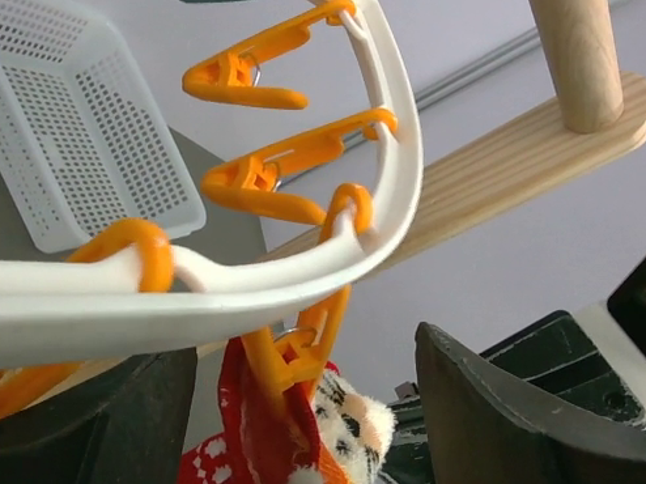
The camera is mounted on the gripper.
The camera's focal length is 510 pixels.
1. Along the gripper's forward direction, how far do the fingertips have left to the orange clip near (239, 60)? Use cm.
10.1 cm
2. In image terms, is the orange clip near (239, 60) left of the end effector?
yep
